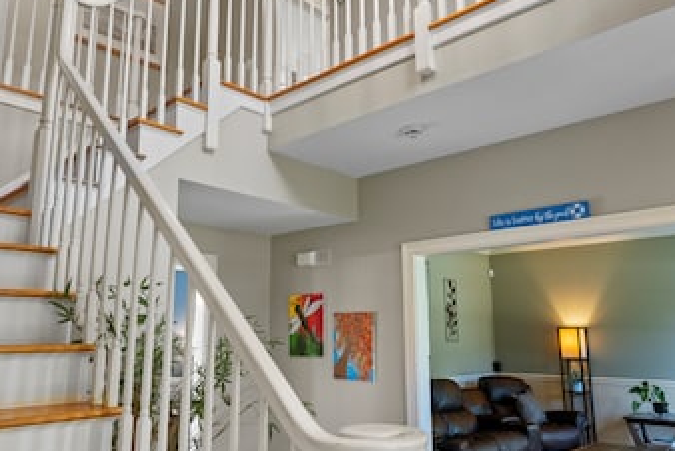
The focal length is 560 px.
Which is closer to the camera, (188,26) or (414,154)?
(414,154)

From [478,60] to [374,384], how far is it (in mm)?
2452

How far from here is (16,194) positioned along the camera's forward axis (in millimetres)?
3109

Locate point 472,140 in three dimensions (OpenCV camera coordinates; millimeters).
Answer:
(869, -552, 3642)

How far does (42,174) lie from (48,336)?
0.85 m

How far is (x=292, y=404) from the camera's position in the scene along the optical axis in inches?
49.9

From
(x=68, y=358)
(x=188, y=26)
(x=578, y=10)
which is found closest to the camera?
(x=68, y=358)

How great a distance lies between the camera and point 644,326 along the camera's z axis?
6.91 metres

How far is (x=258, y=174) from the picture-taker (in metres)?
3.63

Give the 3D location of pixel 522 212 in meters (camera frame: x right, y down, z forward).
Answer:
(1.15, -0.08, 3.51)

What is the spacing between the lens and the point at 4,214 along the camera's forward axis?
8.42 feet

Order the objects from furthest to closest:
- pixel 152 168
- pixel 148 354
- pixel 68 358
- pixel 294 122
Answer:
pixel 294 122, pixel 152 168, pixel 68 358, pixel 148 354

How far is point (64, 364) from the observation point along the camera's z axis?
2.00 meters

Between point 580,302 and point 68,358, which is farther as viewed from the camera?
point 580,302

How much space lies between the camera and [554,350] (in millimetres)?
7674

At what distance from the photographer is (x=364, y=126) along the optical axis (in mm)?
3367

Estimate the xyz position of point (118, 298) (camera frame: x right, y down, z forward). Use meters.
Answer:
(-0.73, 0.24, 1.84)

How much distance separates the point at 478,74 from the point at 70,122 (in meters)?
1.94

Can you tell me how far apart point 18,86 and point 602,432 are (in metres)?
7.34

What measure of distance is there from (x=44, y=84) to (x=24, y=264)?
1.13m

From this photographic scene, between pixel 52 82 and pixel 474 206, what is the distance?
2.61m

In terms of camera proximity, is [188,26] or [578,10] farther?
[188,26]

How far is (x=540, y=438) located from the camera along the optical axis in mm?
6126
